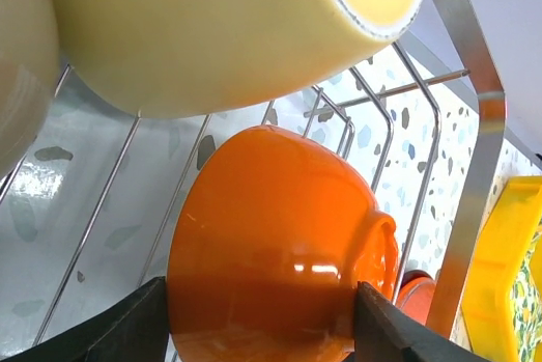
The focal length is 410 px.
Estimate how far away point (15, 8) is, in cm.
8.9
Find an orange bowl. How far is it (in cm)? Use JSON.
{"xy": [281, 232], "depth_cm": 12.6}
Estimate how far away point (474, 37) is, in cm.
17.6
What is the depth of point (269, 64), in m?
0.104
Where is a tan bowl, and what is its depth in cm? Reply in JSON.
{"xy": [168, 42], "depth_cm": 10.7}
